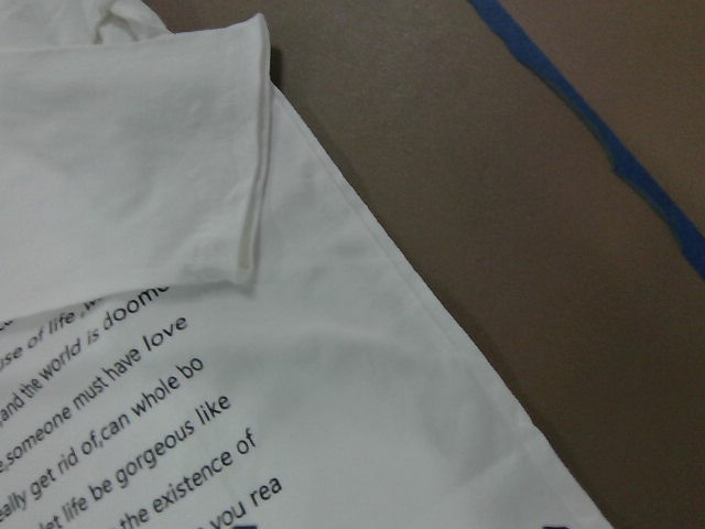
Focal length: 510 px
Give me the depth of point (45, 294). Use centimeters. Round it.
Point (45, 294) lies at roughly 28 centimeters from the camera.
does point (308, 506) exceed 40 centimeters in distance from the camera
No
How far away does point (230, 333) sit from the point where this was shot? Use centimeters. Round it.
In this image, the depth of point (230, 333) is roughly 25 centimeters.
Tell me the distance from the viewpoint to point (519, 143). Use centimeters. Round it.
Measured from the camera, point (519, 143) is 22 centimeters away.
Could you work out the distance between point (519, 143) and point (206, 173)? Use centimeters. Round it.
The actual distance between point (519, 143) and point (206, 173) is close to 15 centimeters.
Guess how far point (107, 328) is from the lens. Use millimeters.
Point (107, 328) is at a depth of 266 millimeters.
